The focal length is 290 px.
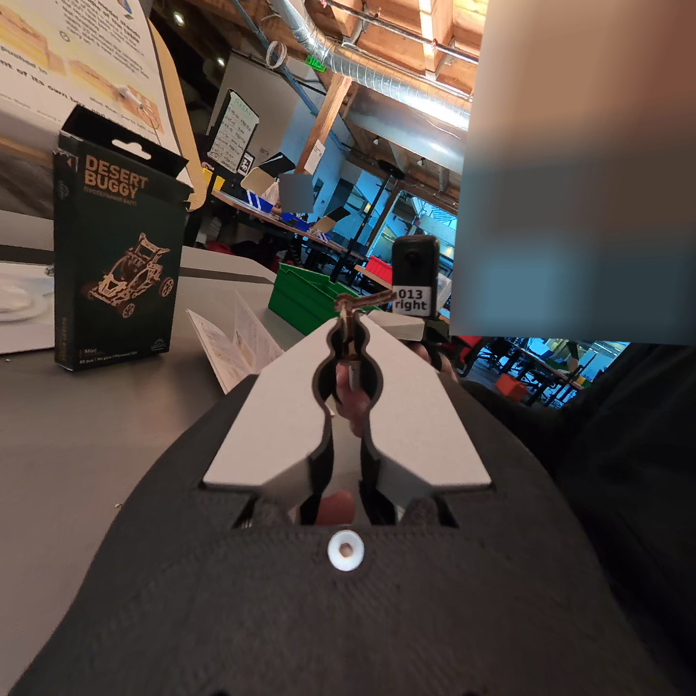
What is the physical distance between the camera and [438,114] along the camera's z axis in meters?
3.498

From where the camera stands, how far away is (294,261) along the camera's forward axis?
3.728m

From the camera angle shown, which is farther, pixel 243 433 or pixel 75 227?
pixel 75 227

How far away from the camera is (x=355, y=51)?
143.80 inches

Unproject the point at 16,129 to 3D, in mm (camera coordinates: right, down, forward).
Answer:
(-228, -150, 201)

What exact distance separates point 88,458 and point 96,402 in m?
0.059

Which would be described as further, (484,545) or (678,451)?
(678,451)

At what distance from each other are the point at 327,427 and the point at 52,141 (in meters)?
0.308

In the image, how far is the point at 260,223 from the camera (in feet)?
8.868

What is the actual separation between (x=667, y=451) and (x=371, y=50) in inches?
218.11

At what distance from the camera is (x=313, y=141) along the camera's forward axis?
14.076ft

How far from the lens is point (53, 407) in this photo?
0.730 feet

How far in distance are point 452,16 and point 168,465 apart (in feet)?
16.418

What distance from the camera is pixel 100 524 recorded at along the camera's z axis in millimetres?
175

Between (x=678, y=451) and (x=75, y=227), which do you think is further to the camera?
(x=75, y=227)

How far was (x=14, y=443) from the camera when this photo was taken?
0.189 m

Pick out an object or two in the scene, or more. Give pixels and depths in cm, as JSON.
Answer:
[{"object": "open booklet", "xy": [241, 339], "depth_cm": 40.5}, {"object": "green bin", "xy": [304, 297], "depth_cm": 59.9}, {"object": "small wooden model assembly", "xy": [361, 301], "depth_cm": 15.3}, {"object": "dark green model box", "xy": [112, 256], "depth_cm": 24.9}]

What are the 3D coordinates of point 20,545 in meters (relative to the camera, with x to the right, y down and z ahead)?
(-0.169, 0.102, 0.151)
